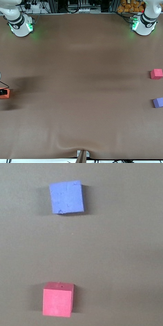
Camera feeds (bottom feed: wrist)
From this photo, how wide is the pinkish-red cube at (57, 300)? Roughly is fine.

0.06 m

How far are the pinkish-red cube at (57, 300) and the purple-blue cube at (66, 197) from each other? Roughly is fine.

0.21 m

The pinkish-red cube at (57, 300) — depth? Roughly is fine.

0.57 m

Camera-to-purple-blue cube at (66, 197) range? Roughly is fine.

0.53 m

